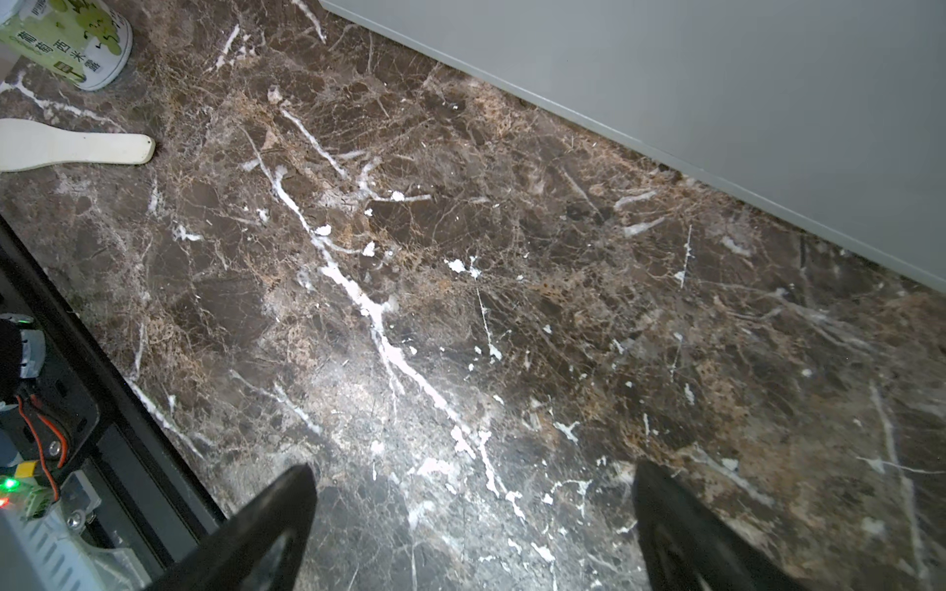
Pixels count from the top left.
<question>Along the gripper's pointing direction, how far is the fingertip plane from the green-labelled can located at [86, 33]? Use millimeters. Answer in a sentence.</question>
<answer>The remaining forward travel before the fingers are even with the green-labelled can located at [86, 33] is 278mm.</answer>
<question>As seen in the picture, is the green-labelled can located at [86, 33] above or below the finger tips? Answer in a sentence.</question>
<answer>In the picture, the green-labelled can located at [86, 33] is above the finger tips.</answer>
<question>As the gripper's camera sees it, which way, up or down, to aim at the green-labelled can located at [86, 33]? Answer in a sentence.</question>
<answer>Going by the hand-eye camera, the hand must shift toward the green-labelled can located at [86, 33] up.</answer>
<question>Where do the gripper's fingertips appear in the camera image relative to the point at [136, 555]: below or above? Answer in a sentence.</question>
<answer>In the camera image, the gripper's fingertips are above the point at [136, 555].</answer>
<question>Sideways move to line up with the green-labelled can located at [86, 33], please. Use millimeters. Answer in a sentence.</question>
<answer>To be in line with the green-labelled can located at [86, 33], the fingertips should slide 317mm to the left.</answer>
